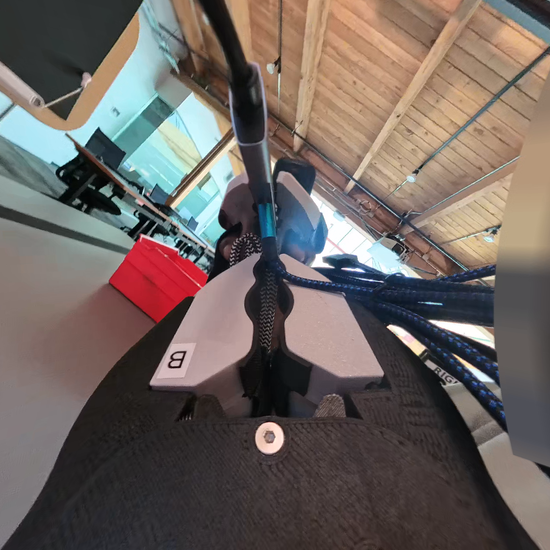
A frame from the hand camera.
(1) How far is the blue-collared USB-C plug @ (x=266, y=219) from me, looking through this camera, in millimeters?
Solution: 109 millimeters
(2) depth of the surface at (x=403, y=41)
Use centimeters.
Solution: 223.8 centimeters
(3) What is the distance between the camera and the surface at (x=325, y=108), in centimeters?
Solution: 354.0 centimeters
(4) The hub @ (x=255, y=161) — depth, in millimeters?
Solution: 86 millimeters
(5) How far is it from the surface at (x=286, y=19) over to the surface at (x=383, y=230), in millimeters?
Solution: 3318 millimeters
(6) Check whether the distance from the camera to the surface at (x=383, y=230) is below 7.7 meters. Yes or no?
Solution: yes
